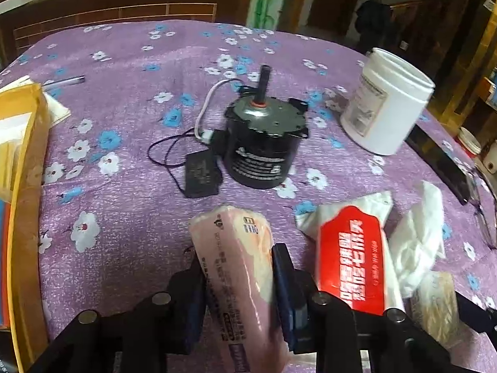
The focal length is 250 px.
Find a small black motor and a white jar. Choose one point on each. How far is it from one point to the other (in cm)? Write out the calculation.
Small black motor: pixel (267, 129), depth ≈ 16.6 cm
White jar: pixel (380, 114), depth ≈ 23.0 cm
Gap across the image ≈ 13.7 cm
Depth gap = 23.0 - 16.6 = 6.4 cm
Straight-line distance = sqrt(gap across the image^2 + depth gap^2) = sqrt(13.7^2 + 6.4^2) = 15.1 cm
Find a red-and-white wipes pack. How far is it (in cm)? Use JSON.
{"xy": [349, 250], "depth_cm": 13.7}
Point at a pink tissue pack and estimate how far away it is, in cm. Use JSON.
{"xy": [233, 239], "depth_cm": 9.2}
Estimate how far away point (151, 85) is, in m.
0.28
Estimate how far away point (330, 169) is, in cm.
22.8
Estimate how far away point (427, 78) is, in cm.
21.2
